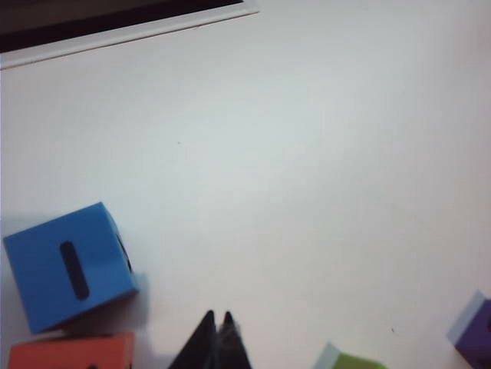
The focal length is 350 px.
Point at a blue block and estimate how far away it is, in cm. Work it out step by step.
Location: (70, 265)
Opposite edges: (52, 220), (85, 312)
Span in the image = sqrt((85 - 52)^2 + (312 - 220)^2) = 98 px
Physical span ≈ 5.1 cm
Distance = focal length * physical span / span in the image = 350 * 5.1 / 98 = 18.2 cm
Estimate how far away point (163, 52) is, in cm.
29.4
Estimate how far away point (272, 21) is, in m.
0.330
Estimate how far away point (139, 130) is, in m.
0.267
